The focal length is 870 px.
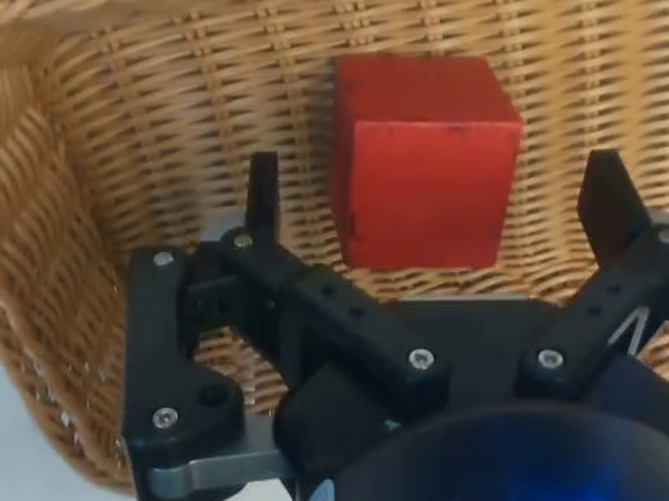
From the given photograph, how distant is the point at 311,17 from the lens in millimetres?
282

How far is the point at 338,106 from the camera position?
0.899 feet

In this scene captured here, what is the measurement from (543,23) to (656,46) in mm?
42

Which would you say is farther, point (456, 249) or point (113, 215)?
point (113, 215)

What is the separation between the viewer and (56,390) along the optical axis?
283 millimetres

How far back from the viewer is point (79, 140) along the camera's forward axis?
11.61 inches

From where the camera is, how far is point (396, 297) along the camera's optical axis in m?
0.344

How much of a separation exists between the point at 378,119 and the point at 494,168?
0.124 ft

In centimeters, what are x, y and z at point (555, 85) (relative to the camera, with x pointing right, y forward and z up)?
(7.6, 30.5, 5.7)

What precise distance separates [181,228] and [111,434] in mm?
78

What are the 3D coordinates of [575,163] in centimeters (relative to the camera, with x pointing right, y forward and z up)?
(8.8, 32.2, 3.1)

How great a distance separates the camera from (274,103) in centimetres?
29.5

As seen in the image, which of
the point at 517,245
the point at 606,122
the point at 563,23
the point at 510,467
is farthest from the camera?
the point at 517,245

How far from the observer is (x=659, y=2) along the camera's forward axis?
29.3 centimetres

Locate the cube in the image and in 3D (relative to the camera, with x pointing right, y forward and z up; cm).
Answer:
[421,158], at (2.5, 25.2, 2.7)

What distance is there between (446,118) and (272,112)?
0.235 feet

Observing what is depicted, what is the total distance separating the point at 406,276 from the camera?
343 mm

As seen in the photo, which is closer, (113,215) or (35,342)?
(35,342)
